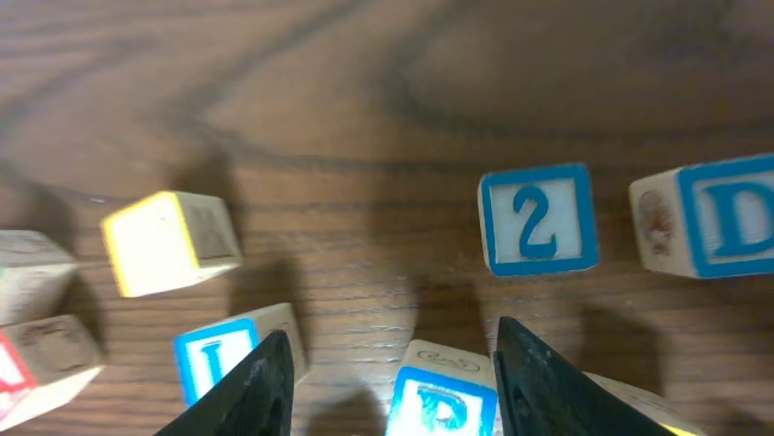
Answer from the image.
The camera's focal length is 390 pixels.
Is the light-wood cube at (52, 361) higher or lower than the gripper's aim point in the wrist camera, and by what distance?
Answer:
4.6 centimetres down
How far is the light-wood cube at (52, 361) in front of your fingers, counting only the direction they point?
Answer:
around 4.4 centimetres
